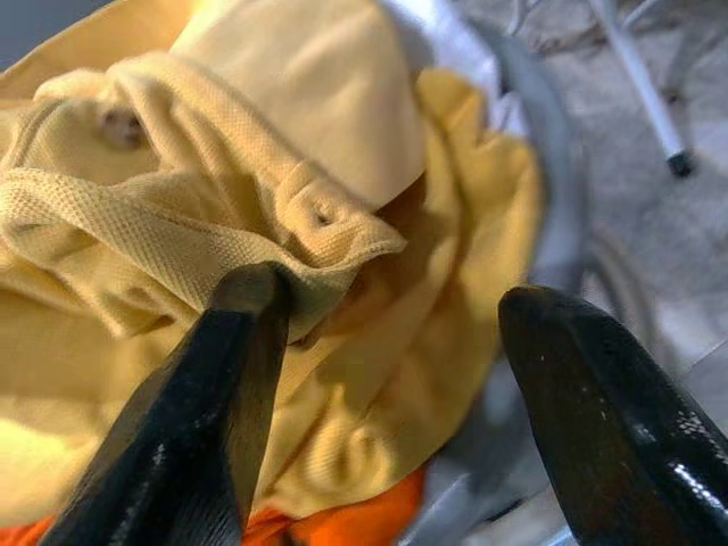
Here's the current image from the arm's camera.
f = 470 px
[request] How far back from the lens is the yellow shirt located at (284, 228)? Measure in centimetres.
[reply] 12.3
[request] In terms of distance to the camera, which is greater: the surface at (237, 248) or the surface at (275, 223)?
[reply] surface at (275, 223)
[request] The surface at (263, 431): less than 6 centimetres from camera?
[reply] No
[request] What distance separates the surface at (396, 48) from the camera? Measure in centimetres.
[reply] 14.3
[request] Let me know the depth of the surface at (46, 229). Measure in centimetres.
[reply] 10.2
